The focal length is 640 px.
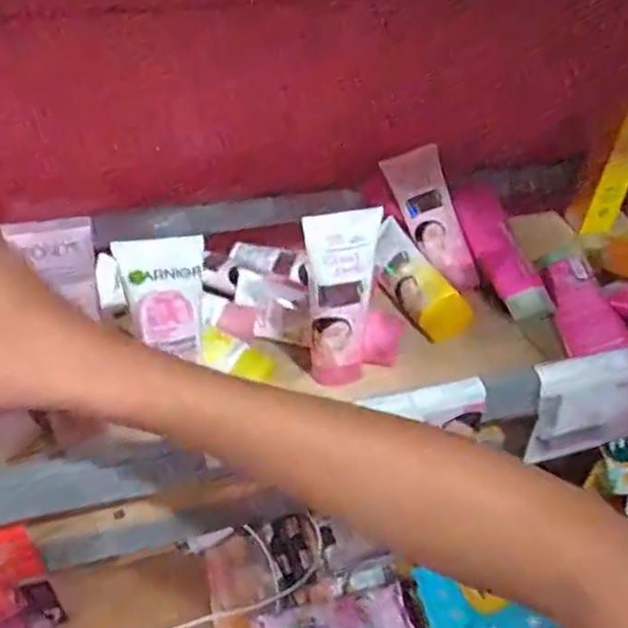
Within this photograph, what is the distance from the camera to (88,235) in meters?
0.467

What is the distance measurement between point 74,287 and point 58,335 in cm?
19.8

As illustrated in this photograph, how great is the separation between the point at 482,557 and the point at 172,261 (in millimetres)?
269

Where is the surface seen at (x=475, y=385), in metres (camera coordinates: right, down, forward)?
(0.111, 0.050, 0.437)

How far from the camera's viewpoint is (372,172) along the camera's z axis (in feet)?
2.221

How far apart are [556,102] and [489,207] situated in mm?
147

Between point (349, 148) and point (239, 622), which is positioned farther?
point (239, 622)

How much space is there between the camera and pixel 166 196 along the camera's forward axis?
72.0 cm

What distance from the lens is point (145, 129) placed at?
0.683 meters

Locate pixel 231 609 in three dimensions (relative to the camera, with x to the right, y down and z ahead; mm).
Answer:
(-107, 383, 801)

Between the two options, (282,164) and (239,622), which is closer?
(282,164)

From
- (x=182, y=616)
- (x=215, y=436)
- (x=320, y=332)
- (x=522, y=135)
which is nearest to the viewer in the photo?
(x=215, y=436)

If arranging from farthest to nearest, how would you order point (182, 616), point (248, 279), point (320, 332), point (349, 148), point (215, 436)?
1. point (182, 616)
2. point (349, 148)
3. point (248, 279)
4. point (320, 332)
5. point (215, 436)

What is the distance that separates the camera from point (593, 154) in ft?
2.226

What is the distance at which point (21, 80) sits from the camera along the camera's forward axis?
2.041ft

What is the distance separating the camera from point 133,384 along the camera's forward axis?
0.949 feet

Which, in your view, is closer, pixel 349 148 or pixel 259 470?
pixel 259 470

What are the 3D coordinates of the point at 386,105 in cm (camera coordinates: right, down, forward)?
(7.0, -20.4, 64.2)

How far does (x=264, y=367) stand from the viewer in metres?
0.532

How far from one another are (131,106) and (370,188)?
261 millimetres

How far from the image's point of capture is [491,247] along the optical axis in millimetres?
647

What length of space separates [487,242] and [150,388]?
1.472 feet

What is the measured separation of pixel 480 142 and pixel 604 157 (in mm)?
169
